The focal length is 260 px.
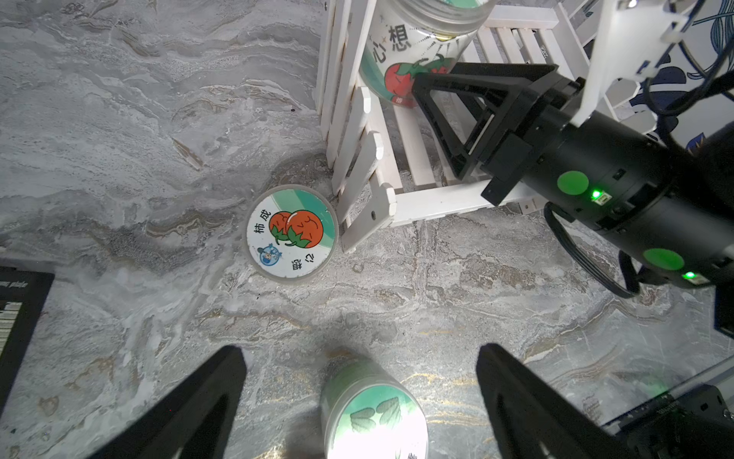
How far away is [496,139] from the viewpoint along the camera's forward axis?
170 mm

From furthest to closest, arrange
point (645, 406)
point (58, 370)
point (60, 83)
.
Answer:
point (645, 406) → point (60, 83) → point (58, 370)

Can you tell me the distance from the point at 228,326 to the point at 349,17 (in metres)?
0.290

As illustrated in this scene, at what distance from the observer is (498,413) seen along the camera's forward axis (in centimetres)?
8.8

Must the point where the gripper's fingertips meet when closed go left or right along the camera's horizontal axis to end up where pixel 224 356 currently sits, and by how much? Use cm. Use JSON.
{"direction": "left", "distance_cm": 4.8}

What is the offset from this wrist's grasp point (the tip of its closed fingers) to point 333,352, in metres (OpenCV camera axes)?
(-0.031, 0.092, 0.191)

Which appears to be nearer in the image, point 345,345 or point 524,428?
point 524,428

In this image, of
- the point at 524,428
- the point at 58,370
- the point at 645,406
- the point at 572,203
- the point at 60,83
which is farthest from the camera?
the point at 645,406

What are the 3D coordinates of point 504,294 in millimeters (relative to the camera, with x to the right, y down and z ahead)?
(195, 101, 350)

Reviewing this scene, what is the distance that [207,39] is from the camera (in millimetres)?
353

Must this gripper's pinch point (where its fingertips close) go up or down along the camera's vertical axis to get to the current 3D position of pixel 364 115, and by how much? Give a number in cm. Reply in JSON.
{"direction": "up", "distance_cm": 11.8}

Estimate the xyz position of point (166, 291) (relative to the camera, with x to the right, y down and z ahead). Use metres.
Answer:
(-0.201, 0.074, 0.266)

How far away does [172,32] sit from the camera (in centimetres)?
34.4

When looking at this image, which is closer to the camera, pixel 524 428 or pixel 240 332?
pixel 524 428

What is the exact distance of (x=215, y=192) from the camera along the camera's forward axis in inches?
11.90

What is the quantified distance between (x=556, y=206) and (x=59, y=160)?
476 mm

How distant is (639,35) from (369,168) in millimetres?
152

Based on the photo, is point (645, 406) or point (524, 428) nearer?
point (524, 428)

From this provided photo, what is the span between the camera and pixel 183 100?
0.323m

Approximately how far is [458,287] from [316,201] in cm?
22.2

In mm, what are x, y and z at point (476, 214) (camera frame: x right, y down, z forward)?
(168, -2, 375)

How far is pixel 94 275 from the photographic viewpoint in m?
0.255

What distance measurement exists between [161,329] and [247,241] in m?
0.142

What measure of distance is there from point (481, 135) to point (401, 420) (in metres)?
0.215

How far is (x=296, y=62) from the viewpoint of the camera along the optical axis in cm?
37.5

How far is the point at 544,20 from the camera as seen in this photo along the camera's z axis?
30.6 centimetres

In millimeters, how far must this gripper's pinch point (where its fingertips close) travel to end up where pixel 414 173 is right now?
153
